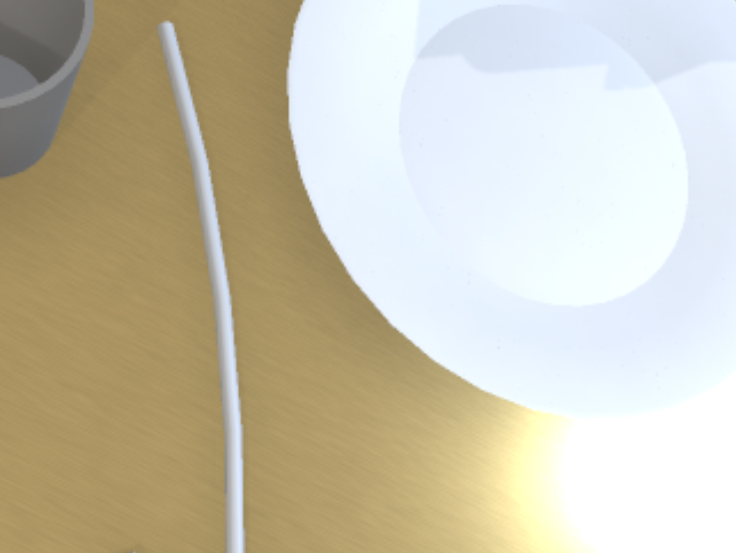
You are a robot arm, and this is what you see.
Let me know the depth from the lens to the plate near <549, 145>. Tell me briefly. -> Estimated at 43.4 centimeters.
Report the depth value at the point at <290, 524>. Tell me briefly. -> It's about 34.0 centimeters away.
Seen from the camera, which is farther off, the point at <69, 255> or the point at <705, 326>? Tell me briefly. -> The point at <705, 326>, it's more distant.
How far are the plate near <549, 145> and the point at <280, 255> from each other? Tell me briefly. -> Best guess: 14.4 centimeters.
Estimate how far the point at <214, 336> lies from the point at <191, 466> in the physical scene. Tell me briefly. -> Best guess: 5.3 centimeters.
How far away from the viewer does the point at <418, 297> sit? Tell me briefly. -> Approximately 37.2 centimeters.
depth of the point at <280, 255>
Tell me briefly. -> That's 37.5 centimeters.
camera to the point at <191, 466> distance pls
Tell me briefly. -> Depth: 33.5 centimeters.
